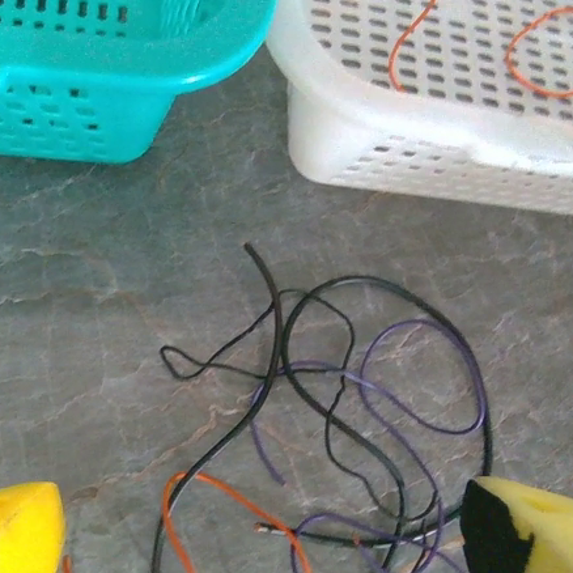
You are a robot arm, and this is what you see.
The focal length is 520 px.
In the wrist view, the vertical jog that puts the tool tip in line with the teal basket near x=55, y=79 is 0.070 metres up.
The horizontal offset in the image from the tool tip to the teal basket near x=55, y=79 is 0.046 metres to the left.
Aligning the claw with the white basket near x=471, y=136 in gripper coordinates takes 0.058 metres to the right and 0.055 metres up.
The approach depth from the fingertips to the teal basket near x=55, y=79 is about 0.058 metres.
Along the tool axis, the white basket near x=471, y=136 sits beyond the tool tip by 0.079 metres.
